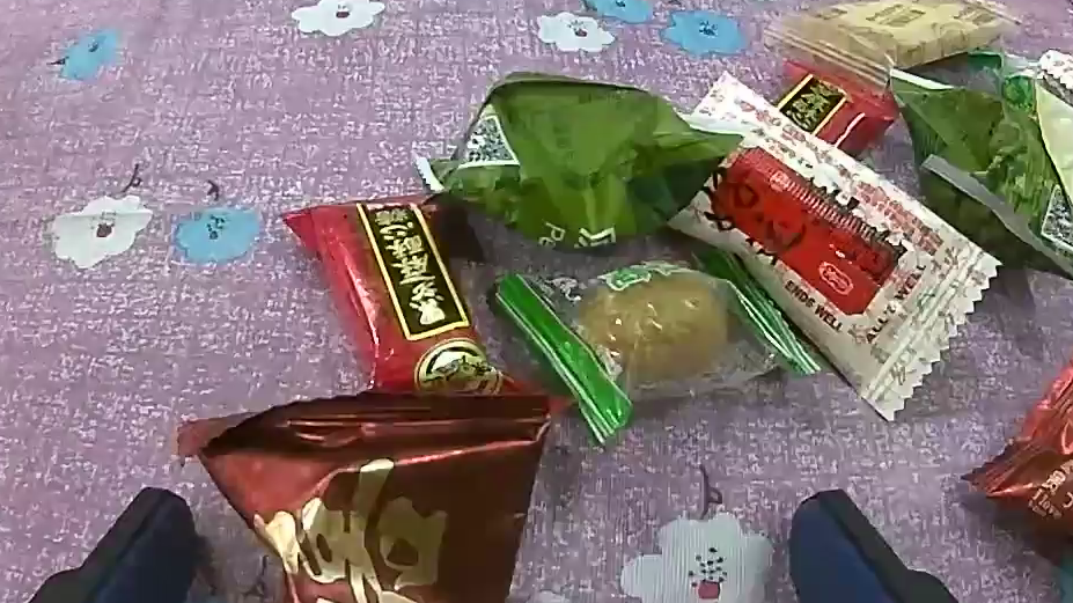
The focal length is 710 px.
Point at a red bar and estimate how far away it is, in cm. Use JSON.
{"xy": [396, 292], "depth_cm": 11.7}
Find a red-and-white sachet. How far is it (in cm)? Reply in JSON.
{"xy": [830, 245], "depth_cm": 12.4}
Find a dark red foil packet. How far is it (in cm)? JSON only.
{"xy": [379, 593], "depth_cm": 8.0}
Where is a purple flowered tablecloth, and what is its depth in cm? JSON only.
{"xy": [274, 49], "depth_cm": 18.6}
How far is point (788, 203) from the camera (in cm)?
12.7
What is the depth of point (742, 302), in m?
0.12
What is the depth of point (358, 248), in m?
0.12
